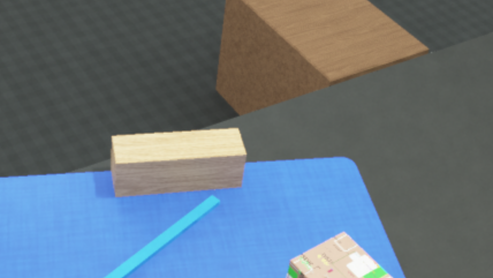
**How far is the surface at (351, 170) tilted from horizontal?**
1 deg

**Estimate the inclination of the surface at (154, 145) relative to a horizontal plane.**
0 deg

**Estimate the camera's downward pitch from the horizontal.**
41 deg

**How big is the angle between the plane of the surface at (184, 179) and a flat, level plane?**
90 deg

